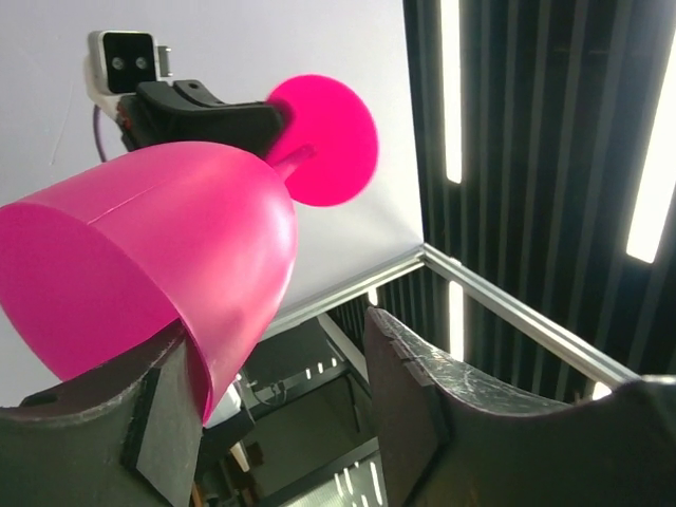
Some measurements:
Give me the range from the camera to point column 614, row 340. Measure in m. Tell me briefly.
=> Close to 2.38 metres.
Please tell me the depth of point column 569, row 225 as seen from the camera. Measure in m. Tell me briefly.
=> It's 2.31 metres away.
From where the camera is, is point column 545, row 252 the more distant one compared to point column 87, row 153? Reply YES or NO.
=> YES
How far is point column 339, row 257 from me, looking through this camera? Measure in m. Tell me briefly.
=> I'd say 0.91 metres.
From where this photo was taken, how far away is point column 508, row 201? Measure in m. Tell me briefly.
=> Point column 508, row 201 sits about 2.55 metres away.
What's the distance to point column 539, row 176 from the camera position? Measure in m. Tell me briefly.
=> About 2.34 metres from the camera.
